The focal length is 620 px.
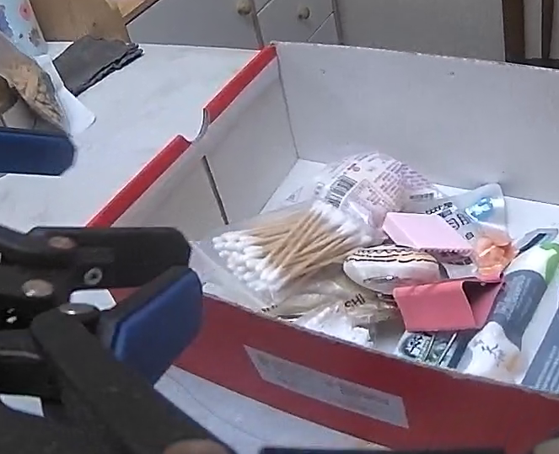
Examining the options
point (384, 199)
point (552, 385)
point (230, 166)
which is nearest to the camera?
point (552, 385)

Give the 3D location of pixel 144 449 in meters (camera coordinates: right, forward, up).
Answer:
(-0.015, 0.063, -0.024)

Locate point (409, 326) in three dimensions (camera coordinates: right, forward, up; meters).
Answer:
(0.066, 0.323, -0.053)

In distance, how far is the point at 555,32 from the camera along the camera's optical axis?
1082mm

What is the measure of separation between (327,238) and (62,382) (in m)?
0.28

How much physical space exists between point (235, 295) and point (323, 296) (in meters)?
0.05

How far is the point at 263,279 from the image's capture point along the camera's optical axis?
12.94 inches

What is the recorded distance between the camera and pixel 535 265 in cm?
30.4

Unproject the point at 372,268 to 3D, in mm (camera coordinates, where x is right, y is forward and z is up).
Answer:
(49, 332, -22)

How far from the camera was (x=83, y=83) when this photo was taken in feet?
2.21

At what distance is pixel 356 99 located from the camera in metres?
0.43

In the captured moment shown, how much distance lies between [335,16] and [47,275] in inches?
48.65

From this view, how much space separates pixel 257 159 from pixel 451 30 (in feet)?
2.97

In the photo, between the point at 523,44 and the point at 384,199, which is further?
the point at 523,44

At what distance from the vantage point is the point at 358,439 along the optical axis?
326 mm

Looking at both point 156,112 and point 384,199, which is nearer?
point 384,199

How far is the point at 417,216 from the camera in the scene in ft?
1.29

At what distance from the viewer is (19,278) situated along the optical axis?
0.15 metres

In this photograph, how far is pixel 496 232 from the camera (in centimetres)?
39.0

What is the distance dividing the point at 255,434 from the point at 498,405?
15.9 cm

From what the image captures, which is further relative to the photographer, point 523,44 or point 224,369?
point 523,44

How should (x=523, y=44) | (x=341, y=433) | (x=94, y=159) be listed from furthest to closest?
(x=523, y=44)
(x=94, y=159)
(x=341, y=433)

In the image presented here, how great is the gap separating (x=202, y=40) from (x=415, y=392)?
2.472 feet
